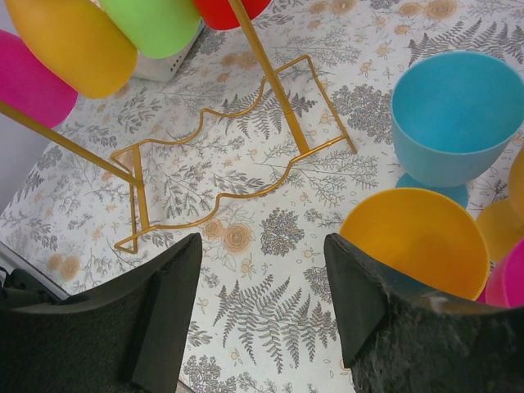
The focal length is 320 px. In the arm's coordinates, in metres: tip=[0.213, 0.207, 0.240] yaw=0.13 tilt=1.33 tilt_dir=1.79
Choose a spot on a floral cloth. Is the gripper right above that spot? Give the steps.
Floral cloth: pixel (264, 336)
Where the gripper would land: (342, 302)
Gap right in the picture ≈ -0.090 m
Gap up in the picture ≈ -0.034 m
Picture right, in the arm's axes = (cos(yaw), sin(yaw)) = (cos(0.13), sin(0.13)) = (0.992, 0.130)
Picture up, in the arm's axes = (-sin(yaw), cos(yaw)) = (-0.130, 0.992)
Move = gap right × picture right + gap up × picture up = -0.090 × (0.992, 0.130) + (-0.034) × (-0.130, 0.992) = (-0.085, -0.045) m
Target = tip + move = (0.213, 0.207) + (-0.085, -0.045) = (0.128, 0.162) m
Length of the move = √((-0.085)² + (-0.045)²) = 0.096 m
Lined up (within 0.02 m)? 0.096 ≥ 0.02, so no
